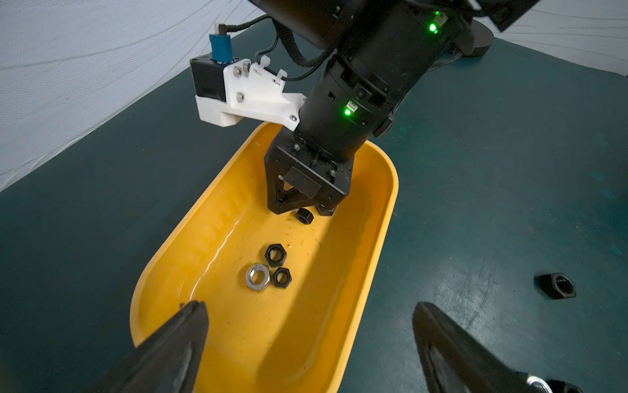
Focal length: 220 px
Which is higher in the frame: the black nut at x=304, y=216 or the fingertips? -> The black nut at x=304, y=216 is higher in the frame.
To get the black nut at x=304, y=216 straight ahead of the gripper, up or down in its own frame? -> Go down.
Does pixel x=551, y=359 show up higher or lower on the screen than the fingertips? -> In the picture, pixel x=551, y=359 appears lower than the fingertips.
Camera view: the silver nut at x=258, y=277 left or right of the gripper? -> Left for the silver nut at x=258, y=277.
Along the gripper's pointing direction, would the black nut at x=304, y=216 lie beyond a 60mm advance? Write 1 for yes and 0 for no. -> 1
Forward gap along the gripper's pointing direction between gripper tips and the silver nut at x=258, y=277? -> Approximately 0.102m.
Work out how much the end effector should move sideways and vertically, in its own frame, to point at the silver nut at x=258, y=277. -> It's 0.054m left and 0.090m down.
